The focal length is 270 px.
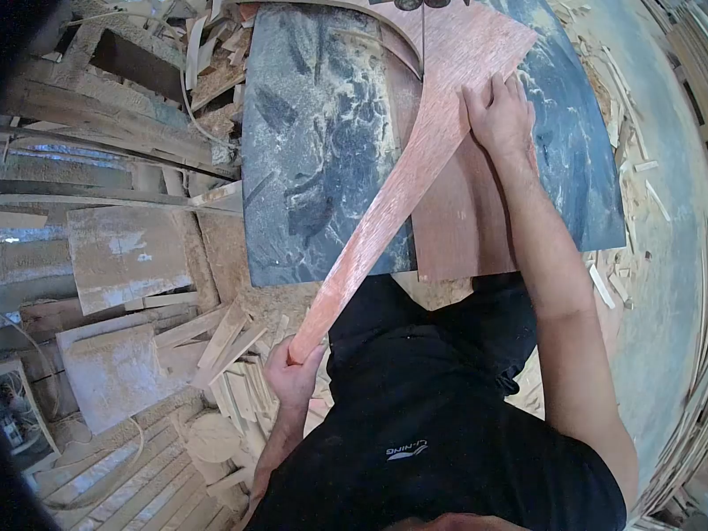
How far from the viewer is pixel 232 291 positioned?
4.046 ft

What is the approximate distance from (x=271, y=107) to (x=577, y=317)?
0.58 meters

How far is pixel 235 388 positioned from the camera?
116.5 centimetres

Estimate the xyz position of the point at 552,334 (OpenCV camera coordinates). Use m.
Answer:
(0.226, 0.081, 0.245)

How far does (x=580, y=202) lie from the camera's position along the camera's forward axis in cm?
32.3

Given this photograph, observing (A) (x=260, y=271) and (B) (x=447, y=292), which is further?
(B) (x=447, y=292)

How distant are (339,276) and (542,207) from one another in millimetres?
294

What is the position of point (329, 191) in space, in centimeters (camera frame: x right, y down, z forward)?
(-4.0, -11.8, 42.4)

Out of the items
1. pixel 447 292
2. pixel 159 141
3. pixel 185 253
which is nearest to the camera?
pixel 159 141

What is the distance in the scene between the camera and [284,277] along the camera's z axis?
0.45 metres

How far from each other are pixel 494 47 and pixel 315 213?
0.42 m

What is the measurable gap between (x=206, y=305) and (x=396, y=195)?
122.2cm

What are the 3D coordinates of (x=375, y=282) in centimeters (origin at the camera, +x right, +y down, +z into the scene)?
(4.8, 4.0, 62.5)

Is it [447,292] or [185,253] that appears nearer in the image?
[447,292]

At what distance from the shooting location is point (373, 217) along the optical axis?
14.91 inches

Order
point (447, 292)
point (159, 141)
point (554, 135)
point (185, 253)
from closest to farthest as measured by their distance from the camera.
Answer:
point (554, 135)
point (159, 141)
point (447, 292)
point (185, 253)

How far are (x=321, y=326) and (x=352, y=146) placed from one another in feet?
0.93

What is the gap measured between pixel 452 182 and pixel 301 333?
323 millimetres

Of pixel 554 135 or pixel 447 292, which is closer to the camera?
pixel 554 135

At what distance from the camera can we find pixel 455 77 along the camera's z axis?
326 mm

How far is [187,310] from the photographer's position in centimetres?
118.8

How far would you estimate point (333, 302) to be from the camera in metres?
0.40

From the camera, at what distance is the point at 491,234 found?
1.176 ft
